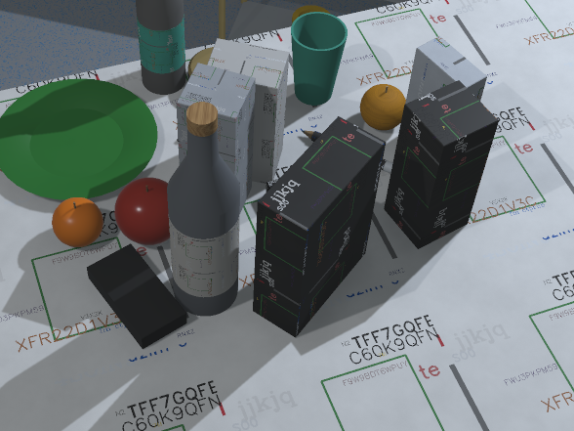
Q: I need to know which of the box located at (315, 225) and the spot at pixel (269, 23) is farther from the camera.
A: the spot at pixel (269, 23)
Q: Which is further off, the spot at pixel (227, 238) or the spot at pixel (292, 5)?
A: the spot at pixel (292, 5)
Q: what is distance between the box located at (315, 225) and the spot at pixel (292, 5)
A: ~1.94 m
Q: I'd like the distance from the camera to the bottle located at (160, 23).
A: ~1.34 m
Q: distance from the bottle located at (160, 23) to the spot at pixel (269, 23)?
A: ~1.55 m
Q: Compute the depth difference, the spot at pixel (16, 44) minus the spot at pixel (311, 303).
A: ~1.57 m
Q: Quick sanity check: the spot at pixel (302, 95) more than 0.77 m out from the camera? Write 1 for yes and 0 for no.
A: 1
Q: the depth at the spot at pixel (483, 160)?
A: ~1.23 m
